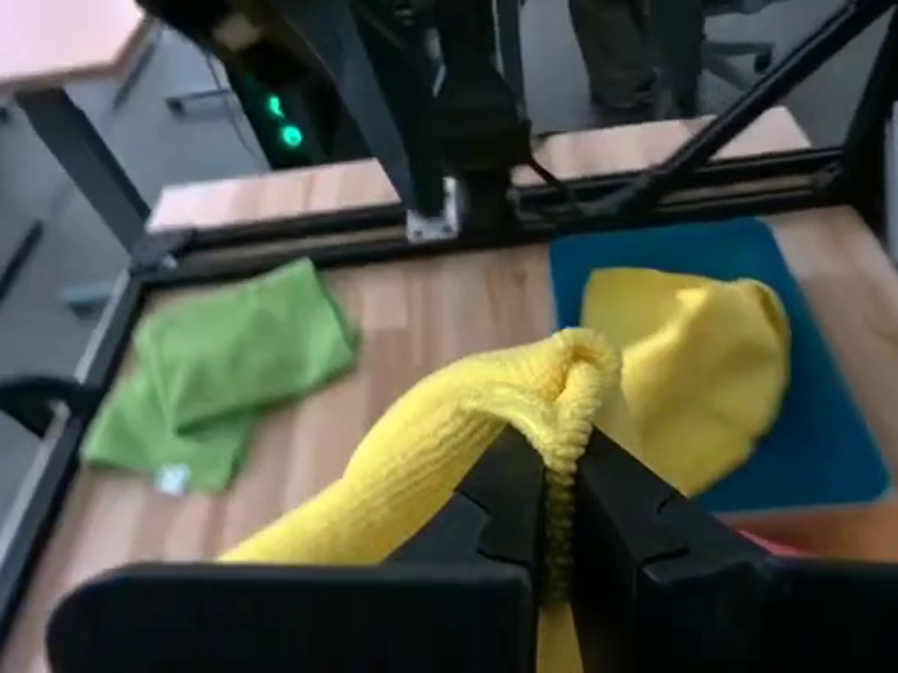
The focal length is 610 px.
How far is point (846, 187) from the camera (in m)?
0.59
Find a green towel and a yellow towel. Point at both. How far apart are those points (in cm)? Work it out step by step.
Green towel: at (244, 346), depth ≈ 52.7 cm
Yellow towel: at (539, 386), depth ≈ 10.0 cm
Gap across the image ≈ 22.7 cm
Depth gap = 52.7 − 10.0 = 42.7 cm
Total distance = √(gap across the image² + depth gap²) = √(22.7² + 42.7²) = 48.4 cm
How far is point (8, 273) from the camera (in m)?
2.13
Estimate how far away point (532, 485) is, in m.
0.08
